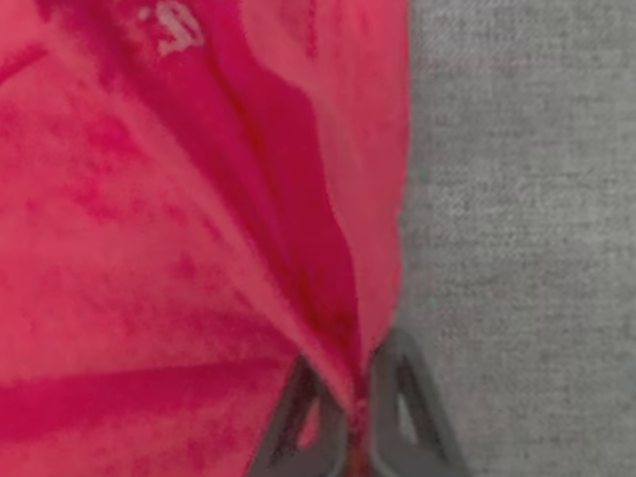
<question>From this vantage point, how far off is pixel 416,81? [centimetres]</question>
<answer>11.9</answer>
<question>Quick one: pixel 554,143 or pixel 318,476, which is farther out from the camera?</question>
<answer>pixel 554,143</answer>
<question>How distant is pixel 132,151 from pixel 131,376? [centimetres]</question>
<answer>3.5</answer>
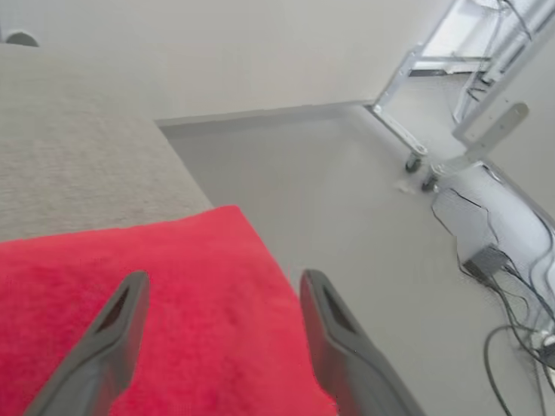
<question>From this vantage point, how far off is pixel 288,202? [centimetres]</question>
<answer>77.1</answer>
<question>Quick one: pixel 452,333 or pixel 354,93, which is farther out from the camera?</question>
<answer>pixel 354,93</answer>
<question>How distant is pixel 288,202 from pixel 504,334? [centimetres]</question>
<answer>45.3</answer>
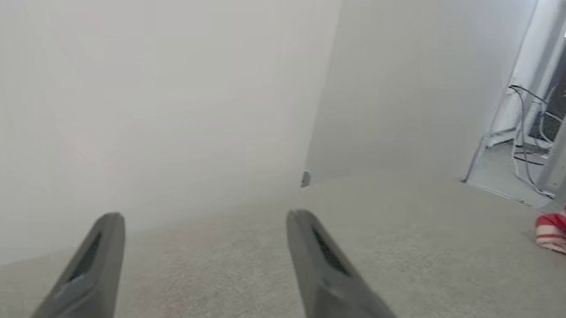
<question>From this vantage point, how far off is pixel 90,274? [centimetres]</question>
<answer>7.8</answer>
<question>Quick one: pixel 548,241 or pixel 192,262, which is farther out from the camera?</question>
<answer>pixel 548,241</answer>
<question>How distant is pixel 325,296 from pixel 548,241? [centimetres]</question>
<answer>44.6</answer>
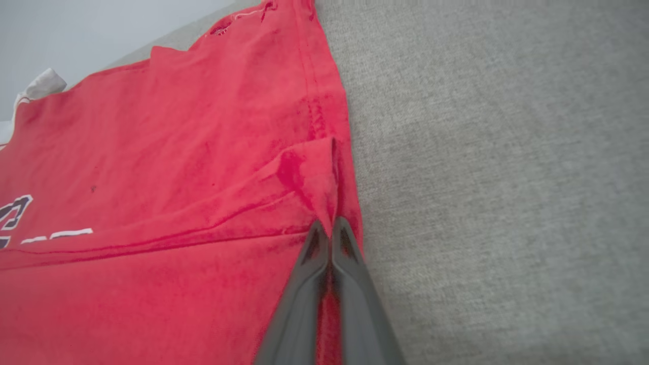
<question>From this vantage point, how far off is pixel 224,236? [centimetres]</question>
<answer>10.8</answer>
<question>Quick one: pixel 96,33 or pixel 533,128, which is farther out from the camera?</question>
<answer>pixel 96,33</answer>
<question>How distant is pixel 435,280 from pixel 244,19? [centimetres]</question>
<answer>18.8</answer>
